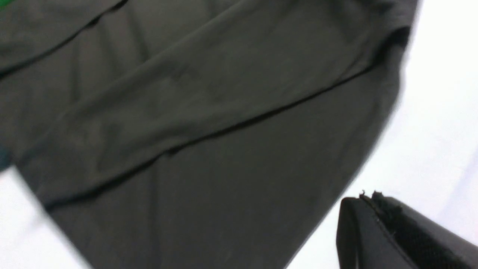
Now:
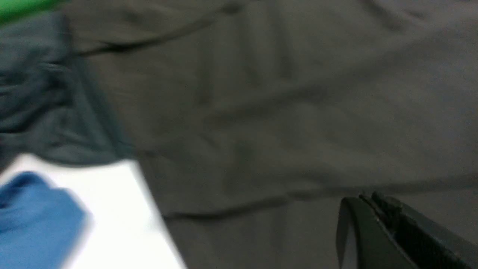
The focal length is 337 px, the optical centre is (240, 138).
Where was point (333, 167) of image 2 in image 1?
[194, 121]
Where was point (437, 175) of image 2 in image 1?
[282, 102]
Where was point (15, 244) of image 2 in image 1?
out of view
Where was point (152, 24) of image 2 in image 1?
[19, 51]
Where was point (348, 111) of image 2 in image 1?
[201, 74]
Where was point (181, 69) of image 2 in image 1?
[49, 79]
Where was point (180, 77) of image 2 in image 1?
[48, 86]
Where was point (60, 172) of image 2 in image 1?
out of view
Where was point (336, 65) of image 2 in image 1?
[186, 42]
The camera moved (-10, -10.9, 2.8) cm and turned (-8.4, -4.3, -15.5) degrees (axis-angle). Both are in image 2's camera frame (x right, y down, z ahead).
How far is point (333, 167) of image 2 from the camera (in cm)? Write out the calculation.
Same point in image 1: (194, 121)
Lens distortion: small
With the camera's turn undone = (194, 121) rotated by (8.4, 4.3, 15.5) degrees = (232, 63)
Shift in y = 63 - 167 = -104 px
Pixels from centre = 63 - 138 = -75 px
Depth = (focal length * move down - pixels from centre * move ahead) / shift = (337 * (-10.9) - (-75) * 2.8) / (-104) = (-3673.3 - (-210)) / (-104) = -3463.3 / (-104) = 33.3 cm
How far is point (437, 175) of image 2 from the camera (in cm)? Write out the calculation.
Same point in image 1: (282, 102)
Lens distortion: small
With the camera's turn undone = (282, 102) rotated by (8.4, 4.3, 15.5) degrees = (324, 67)
Shift in x = 324 - 437 = -113 px
Pixels from centre = 324 - 240 = 84 px
Depth = (focal length * move right - pixels from centre * move ahead) / shift = (337 * (-10) - 84 * 2.8) / (-113) = (-3370 - 235.2) / (-113) = -3605.2 / (-113) = 31.9 cm
